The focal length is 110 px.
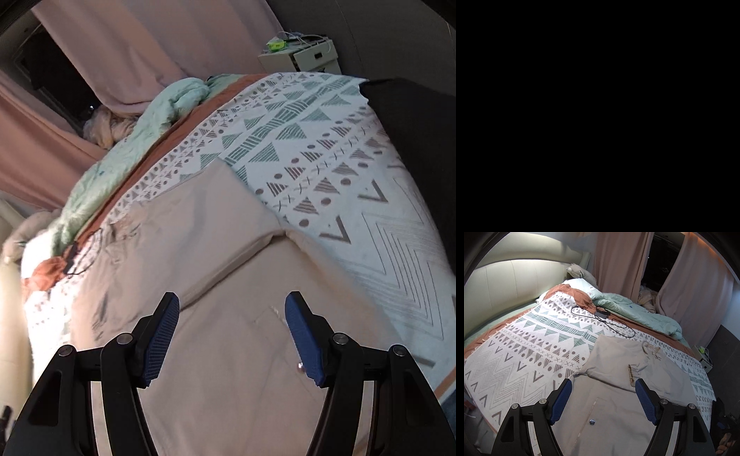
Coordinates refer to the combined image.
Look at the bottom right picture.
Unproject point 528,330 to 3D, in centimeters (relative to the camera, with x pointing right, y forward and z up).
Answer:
(-36.7, 42.6, 10.8)

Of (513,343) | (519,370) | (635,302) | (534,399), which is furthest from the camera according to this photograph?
(635,302)

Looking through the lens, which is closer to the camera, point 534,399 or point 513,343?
point 534,399

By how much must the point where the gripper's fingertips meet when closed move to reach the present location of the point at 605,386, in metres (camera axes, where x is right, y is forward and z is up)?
(0.011, 0.204, -0.078)

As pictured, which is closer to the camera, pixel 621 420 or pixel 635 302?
pixel 621 420

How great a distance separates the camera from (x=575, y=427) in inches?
7.92

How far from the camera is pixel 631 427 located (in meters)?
0.222

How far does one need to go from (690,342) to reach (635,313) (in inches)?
48.47

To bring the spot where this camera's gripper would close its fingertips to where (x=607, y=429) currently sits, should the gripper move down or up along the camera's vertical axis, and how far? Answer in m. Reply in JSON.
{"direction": "down", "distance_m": 0.155}

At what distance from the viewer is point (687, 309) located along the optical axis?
3.639 feet

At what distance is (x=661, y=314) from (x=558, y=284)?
133.6 cm

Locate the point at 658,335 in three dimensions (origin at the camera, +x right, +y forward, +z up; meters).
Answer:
(0.511, 0.864, 0.152)

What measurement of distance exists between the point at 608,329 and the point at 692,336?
1.588 metres

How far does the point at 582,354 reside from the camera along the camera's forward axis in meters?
0.419

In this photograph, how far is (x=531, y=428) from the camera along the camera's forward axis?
16.0 centimetres

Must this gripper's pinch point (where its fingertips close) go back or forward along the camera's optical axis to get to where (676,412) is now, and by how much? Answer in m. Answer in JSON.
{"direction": "back", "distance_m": 0.073}

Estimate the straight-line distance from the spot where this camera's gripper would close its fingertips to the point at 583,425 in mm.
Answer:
173

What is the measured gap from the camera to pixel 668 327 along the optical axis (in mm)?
1003

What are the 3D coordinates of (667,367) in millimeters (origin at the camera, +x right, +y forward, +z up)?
(377, 534, -89)

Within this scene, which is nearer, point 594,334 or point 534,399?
point 534,399

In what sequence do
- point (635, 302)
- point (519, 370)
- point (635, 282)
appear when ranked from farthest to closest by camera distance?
point (635, 302), point (635, 282), point (519, 370)

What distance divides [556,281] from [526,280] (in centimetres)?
38.3

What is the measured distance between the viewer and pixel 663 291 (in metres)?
1.086

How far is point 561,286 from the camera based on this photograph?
75.8 cm

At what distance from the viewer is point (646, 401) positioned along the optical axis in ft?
0.260

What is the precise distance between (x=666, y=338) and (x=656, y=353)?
17.62 inches

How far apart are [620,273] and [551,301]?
108.9 centimetres
